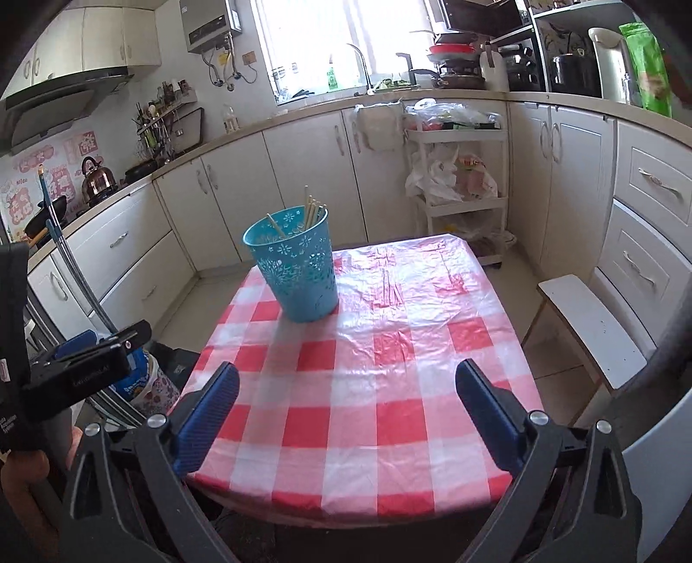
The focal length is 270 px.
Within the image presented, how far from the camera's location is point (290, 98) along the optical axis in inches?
53.54

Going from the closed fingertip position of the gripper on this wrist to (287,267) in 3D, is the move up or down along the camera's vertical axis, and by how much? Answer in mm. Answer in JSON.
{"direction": "up", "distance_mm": 67}

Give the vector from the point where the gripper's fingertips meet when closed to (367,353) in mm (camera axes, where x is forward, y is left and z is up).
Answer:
(234, -26, -51)

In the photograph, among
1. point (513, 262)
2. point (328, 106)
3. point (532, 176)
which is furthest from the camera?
point (513, 262)

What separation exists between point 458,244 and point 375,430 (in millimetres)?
412

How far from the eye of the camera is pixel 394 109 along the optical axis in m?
0.807

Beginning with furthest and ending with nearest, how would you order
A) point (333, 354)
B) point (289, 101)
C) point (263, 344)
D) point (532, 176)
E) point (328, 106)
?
1. point (289, 101)
2. point (328, 106)
3. point (532, 176)
4. point (263, 344)
5. point (333, 354)

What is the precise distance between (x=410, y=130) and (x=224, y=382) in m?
0.998

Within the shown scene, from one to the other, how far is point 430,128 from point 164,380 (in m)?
1.235

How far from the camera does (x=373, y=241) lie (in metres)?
1.345

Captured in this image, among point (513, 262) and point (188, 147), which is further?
point (188, 147)

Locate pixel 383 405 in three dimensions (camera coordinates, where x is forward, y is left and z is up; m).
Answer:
(0.291, -0.042, -0.135)

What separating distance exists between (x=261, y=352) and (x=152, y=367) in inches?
22.05

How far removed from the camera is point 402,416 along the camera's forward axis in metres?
0.274

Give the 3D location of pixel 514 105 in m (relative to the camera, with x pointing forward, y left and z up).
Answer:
(0.752, -0.701, 0.781)

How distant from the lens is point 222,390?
9.8 cm

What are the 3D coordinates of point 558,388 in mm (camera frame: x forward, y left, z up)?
(592, -655, -305)

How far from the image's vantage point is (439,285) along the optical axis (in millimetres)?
441

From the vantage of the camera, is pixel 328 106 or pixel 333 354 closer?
pixel 333 354

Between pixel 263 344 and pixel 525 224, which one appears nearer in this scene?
pixel 263 344

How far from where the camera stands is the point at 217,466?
0.245m

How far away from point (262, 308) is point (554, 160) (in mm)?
1016

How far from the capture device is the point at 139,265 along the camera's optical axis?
106.9cm

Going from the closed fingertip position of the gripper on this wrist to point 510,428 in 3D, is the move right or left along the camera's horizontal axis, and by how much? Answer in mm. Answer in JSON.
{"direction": "right", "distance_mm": 54}

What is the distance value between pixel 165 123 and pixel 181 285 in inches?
46.31

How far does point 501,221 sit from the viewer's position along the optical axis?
3.238 feet

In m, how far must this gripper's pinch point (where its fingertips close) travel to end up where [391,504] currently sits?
0.186
